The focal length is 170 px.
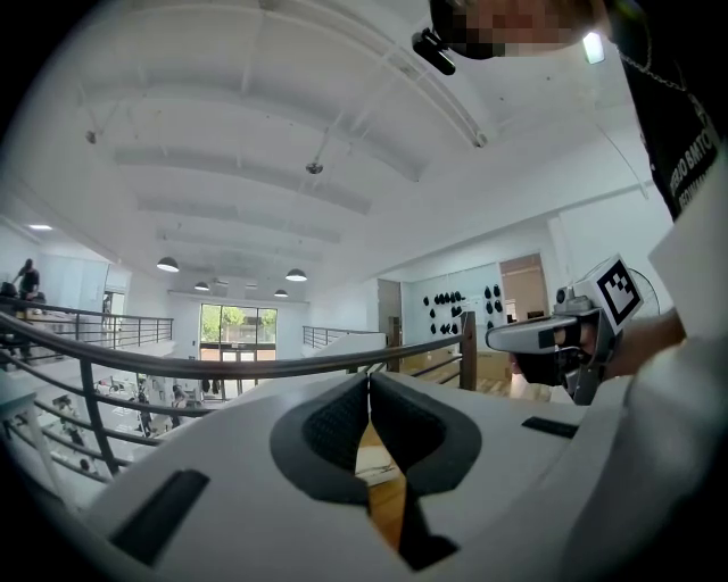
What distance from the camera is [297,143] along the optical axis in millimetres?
2034

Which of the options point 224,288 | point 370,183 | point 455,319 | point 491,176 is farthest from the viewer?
point 224,288

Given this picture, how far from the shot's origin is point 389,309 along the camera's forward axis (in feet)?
14.853

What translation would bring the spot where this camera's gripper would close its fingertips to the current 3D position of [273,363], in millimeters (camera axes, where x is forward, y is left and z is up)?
(587, 427, -283)

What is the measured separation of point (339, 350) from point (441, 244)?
85.09 inches

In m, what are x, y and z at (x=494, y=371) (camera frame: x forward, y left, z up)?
(2.593, -2.413, -1.524)

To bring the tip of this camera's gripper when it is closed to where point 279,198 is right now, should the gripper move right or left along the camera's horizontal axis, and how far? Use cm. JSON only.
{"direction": "left", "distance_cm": 185.3}

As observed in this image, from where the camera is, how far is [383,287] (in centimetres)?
452.8

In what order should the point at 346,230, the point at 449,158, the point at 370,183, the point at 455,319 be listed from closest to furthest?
the point at 449,158, the point at 370,183, the point at 455,319, the point at 346,230

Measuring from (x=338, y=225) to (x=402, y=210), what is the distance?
6.645ft

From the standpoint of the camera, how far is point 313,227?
4476 mm

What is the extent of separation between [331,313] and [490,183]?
488.1 centimetres

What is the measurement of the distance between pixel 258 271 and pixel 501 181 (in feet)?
23.343

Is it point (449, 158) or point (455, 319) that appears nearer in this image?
point (449, 158)

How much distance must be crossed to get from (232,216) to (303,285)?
12.433 feet

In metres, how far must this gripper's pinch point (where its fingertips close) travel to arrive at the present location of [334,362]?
0.833

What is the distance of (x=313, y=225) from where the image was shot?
437.5 centimetres

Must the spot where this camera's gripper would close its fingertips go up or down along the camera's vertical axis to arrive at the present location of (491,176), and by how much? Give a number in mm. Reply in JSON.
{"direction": "up", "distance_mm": 1502}

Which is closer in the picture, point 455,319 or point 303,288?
point 455,319

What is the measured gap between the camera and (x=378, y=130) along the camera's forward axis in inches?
72.75

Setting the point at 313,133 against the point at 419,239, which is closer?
the point at 313,133

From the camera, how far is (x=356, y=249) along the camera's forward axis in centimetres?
419.3

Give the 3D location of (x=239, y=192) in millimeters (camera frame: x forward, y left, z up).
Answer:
(2821, 2616, 2032)

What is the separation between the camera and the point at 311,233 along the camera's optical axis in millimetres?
4461

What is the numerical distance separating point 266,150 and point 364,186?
188.3cm

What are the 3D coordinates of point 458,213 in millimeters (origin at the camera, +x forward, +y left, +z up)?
(2129, -1321, 1086)

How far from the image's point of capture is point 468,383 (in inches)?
66.41
